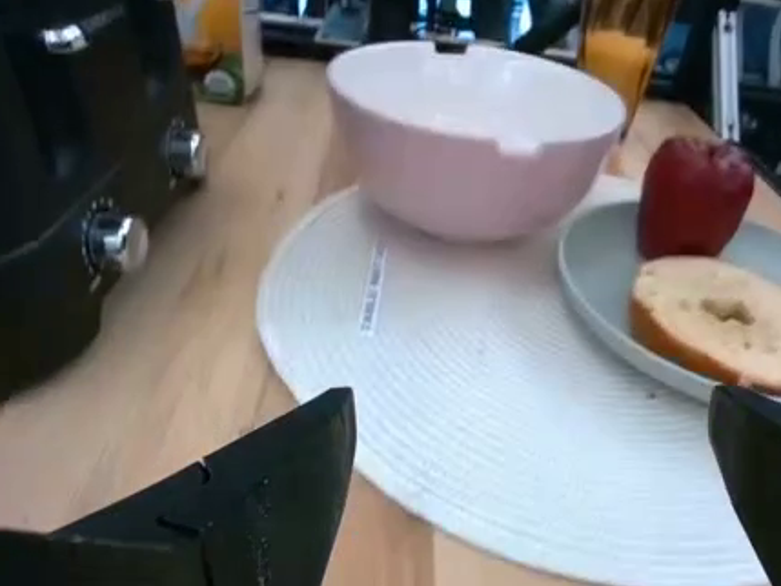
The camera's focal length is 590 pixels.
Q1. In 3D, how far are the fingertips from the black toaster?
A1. 23.6 cm

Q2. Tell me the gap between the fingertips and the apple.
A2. 27.9 cm

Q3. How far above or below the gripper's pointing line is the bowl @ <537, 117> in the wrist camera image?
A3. 4.2 cm up

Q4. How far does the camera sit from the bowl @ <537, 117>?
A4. 43.0 cm

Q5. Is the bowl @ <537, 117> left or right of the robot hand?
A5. Right

